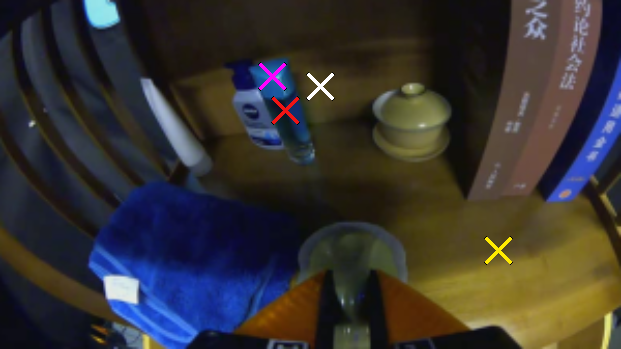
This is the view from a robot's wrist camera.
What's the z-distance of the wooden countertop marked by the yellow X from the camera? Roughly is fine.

17 cm

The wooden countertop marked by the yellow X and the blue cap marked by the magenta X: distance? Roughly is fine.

26 cm

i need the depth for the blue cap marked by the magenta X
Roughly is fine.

21 cm

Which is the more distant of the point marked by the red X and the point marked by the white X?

the point marked by the white X

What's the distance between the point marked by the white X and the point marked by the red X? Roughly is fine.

9 cm

